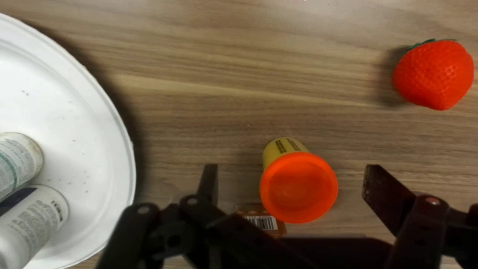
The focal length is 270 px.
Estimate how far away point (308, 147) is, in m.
0.229
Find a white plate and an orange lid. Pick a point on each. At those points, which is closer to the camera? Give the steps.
White plate: pixel (57, 107), depth ≈ 20.9 cm
Orange lid: pixel (299, 187), depth ≈ 18.0 cm
Compare the depths: 18.0 < 20.9
Closer to the camera: orange lid
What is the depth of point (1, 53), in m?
0.190
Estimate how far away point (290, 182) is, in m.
0.178
